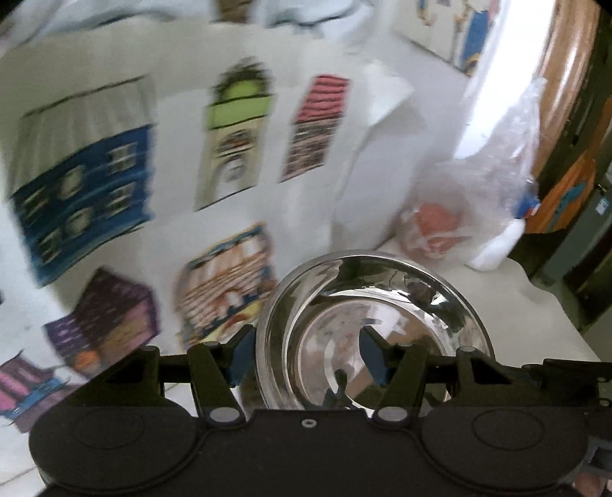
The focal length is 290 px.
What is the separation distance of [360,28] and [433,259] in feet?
0.949

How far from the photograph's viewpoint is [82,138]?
0.062m

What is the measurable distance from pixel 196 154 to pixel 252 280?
0.352 feet

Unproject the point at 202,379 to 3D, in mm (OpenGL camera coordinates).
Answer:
(-31, -34, -75)

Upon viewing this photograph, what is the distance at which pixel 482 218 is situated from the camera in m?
0.289

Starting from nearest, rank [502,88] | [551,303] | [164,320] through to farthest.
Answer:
[164,320] → [502,88] → [551,303]

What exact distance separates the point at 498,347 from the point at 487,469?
32.6cm

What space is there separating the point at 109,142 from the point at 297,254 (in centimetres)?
16.3

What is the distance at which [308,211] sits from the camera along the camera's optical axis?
197mm

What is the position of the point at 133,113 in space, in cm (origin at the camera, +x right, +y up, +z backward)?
(-5.7, 4.9, -7.1)

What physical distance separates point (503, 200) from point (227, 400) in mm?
323

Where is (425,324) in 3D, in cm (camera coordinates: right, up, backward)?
(8.5, -4.4, -19.3)

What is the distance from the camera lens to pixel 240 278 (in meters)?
0.185

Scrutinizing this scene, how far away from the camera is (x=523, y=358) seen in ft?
0.912

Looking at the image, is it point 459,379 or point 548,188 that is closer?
point 459,379

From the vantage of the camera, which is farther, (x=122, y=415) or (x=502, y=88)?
(x=502, y=88)

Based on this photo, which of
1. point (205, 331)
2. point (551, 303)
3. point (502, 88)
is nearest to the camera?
point (205, 331)

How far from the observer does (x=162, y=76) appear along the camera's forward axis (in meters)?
0.070

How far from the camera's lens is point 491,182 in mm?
254

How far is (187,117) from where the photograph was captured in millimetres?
88

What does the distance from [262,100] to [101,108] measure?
0.068 m

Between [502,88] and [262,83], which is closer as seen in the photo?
[262,83]

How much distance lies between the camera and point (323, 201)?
205 mm
